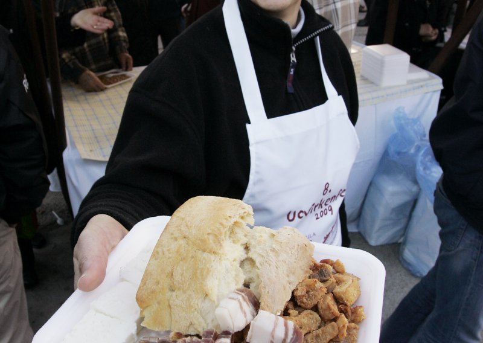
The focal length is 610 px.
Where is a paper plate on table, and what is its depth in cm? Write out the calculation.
Location: (115, 77)
Edges: (99, 78), (135, 75)
Span in the image = sqrt((135 - 99)**2 + (78 - 75)**2) = 36 px
True span ~ 15.5 cm
Depth = focal length * true span / span in the image = 610 * 15.5 / 36 = 262.6 cm
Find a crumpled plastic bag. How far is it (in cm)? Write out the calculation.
Location: (393, 184)
Edges: (377, 244), (411, 116)
Span in the image = sqrt((411 - 377)**2 + (244 - 116)**2) = 132 px
True span ~ 54.8 cm
Depth = focal length * true span / span in the image = 610 * 54.8 / 132 = 253.2 cm
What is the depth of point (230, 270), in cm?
126.9
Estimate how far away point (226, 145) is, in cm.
158.5
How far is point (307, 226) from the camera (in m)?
1.72
